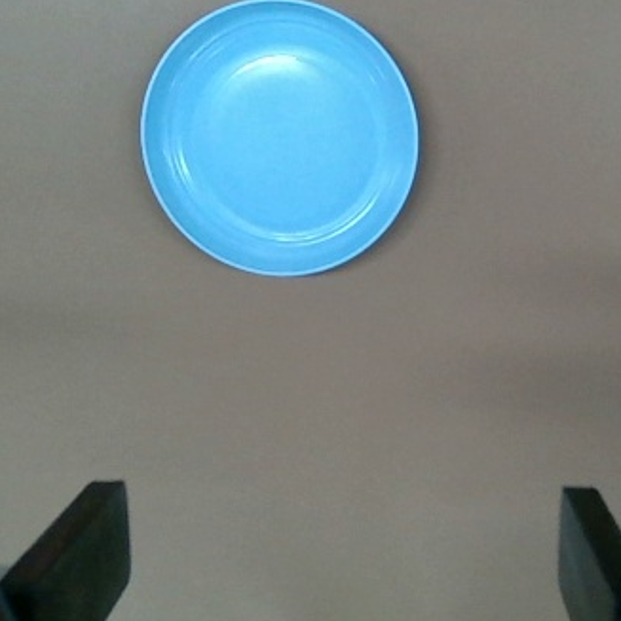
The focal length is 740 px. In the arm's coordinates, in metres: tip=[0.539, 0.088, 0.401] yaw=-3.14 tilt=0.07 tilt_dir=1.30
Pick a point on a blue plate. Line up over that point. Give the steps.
Blue plate: pixel (278, 114)
Where the gripper would land: (390, 220)
Offset right in the picture ≈ -0.082 m
Offset up in the picture ≈ 0.077 m
Picture right, in the arm's axes = (cos(yaw), sin(yaw)) = (cos(-3.14), sin(-3.14)) = (-1.000, -0.002)
Picture up, in the arm's axes = (-sin(yaw), cos(yaw)) = (0.002, -1.000)
Move = offset right * picture right + offset up * picture up = -0.082 * (-1.000, -0.002) + 0.077 * (0.002, -1.000) = (0.082, -0.077) m
New position = tip + move = (0.539, 0.088) + (0.082, -0.077) = (0.621, 0.011) m
Distance to move = sqrt(0.082^2 + (-0.077)^2) = 0.112 m
Already lined up (within 0.02 m)? 0.112 >= 0.02, so no
